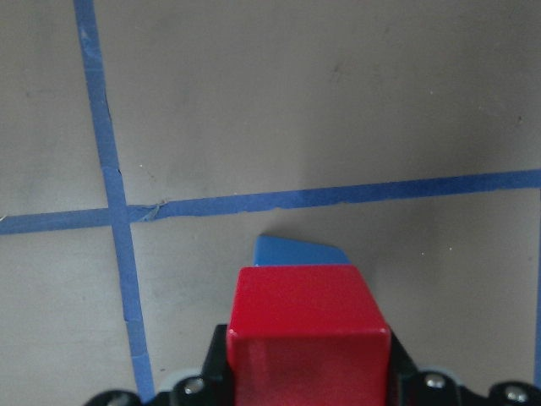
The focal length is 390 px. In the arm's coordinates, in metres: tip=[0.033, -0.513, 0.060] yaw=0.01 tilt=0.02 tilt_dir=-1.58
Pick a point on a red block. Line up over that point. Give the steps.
Red block: pixel (308, 333)
Spot straight below the gripper: (301, 347)
Offset right in the image ≈ -0.001 m
Offset up in the image ≈ 0.022 m
Image right, in the arm's axes = (cos(yaw), sin(yaw)) = (cos(0.01), sin(0.01)) = (1.000, 0.010)
Image up, in the arm's axes = (-sin(yaw), cos(yaw)) = (-0.010, 1.000)
Move = offset right × image right + offset up × image up = -0.001 × (1.000, 0.010) + 0.022 × (-0.010, 1.000) = (-0.001, 0.022) m
Goal = tip + move = (0.033, -0.513) + (-0.001, 0.022) = (0.032, -0.491) m
Length of the move = √((-0.001)² + 0.022²) = 0.022 m
Lined up already (within 0.02 m)? 0.022 ≥ 0.02, so no
